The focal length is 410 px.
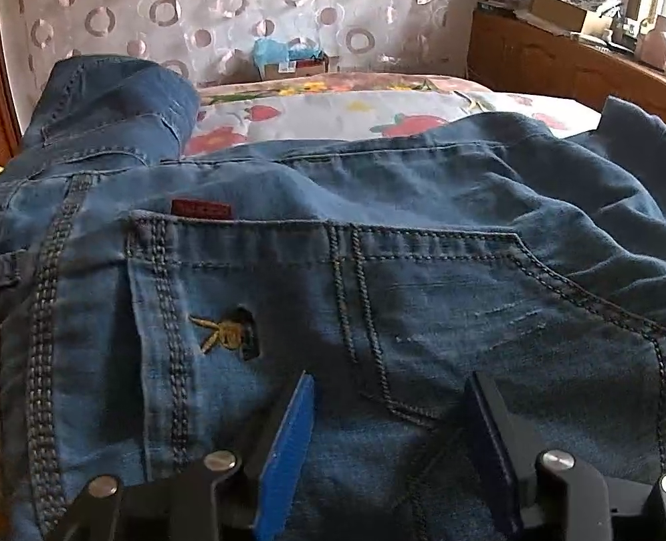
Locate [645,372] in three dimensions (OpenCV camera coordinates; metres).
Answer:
(0.103, 0.035, 0.104)

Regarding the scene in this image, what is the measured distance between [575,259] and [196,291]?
0.135 metres

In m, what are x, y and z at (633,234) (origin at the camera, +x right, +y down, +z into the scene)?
(0.137, -0.018, 0.152)

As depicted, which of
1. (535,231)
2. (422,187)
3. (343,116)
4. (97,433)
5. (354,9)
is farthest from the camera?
(354,9)

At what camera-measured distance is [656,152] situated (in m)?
0.246

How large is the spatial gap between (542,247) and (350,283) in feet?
0.256

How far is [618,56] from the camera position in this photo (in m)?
1.140

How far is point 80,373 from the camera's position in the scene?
0.102 meters

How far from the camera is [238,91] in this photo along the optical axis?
1212 mm

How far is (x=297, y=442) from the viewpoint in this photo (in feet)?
0.296

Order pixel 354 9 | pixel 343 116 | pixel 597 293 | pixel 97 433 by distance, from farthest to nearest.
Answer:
1. pixel 354 9
2. pixel 343 116
3. pixel 597 293
4. pixel 97 433

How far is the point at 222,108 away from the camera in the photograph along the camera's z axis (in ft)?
1.207

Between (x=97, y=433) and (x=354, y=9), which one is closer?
(x=97, y=433)

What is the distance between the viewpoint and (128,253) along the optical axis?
0.397 ft

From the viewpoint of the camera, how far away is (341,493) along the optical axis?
0.098 m

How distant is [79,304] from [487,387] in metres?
0.120

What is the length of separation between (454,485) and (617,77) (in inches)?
64.26

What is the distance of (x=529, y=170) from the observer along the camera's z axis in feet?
0.635

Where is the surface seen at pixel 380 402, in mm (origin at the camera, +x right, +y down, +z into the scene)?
(13, 37, 110)

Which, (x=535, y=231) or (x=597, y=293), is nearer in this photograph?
(x=597, y=293)

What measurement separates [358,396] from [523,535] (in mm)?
62

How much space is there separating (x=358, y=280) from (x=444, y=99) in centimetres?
33.9

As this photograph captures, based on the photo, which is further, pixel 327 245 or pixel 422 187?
pixel 422 187
